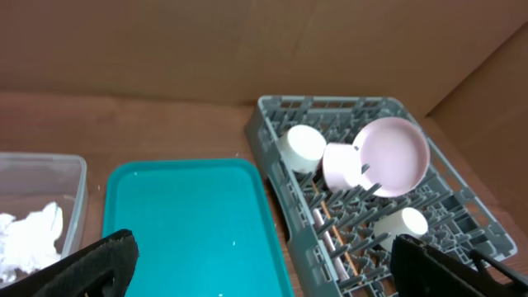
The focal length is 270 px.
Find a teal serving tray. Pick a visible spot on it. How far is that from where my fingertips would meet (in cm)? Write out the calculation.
Where the fingertips would meet: at (262, 244), depth ≈ 9.5 cm
Teal serving tray: at (190, 215), depth ≈ 51.2 cm
Forward = object depth - fingertip depth = 51.2 - 9.5 = 41.7 cm
Right of the fingertips ≈ -14.1 cm
Down from the fingertips ≈ 9.3 cm
Total distance = √(forward² + right² + down²) = √(41.7² + (-14.1)² + 9.3²) = 45.0 cm
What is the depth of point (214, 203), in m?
0.54
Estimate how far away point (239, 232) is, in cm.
52.3
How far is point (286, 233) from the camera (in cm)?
55.5
